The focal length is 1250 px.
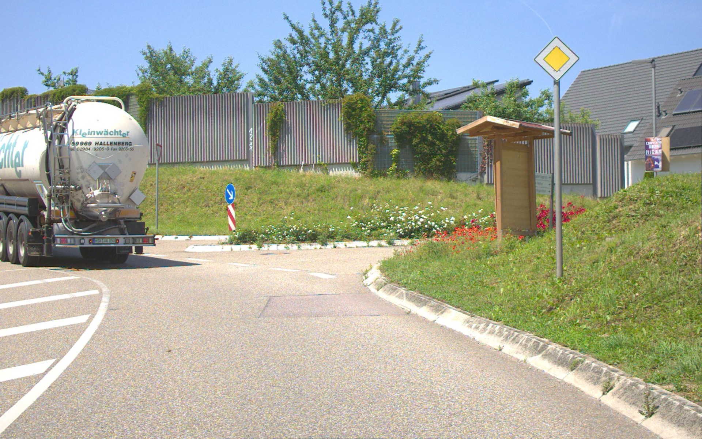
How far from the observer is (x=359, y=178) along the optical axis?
169 feet

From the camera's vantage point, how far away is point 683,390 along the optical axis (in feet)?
27.7

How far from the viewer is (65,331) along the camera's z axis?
47.4 feet

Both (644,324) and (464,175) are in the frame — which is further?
(464,175)

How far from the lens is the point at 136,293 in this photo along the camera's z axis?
1962 cm

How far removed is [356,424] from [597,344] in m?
3.29

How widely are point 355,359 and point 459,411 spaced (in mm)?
3004

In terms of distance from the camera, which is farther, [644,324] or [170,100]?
[170,100]

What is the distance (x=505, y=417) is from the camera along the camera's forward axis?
28.0 feet

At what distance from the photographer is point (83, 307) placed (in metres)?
17.5

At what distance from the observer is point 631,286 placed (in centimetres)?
1290

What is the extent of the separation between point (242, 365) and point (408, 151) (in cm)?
4122

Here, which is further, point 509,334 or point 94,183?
point 94,183

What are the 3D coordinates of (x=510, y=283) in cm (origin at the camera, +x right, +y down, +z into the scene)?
(227, 96, 1757)

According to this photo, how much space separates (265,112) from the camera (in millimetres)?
53598

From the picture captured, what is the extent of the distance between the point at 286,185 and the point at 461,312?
3638 centimetres

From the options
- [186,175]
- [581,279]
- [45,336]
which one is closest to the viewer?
[45,336]

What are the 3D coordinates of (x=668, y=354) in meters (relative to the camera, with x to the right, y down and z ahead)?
(2.47, 1.07, 9.70)

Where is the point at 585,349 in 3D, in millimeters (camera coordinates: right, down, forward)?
(2027, 1141, 10724)

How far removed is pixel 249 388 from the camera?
32.6ft

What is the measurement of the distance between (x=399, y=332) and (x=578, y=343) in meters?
3.38

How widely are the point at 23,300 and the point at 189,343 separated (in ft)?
21.3

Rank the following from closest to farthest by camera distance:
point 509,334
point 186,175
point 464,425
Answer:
point 464,425, point 509,334, point 186,175
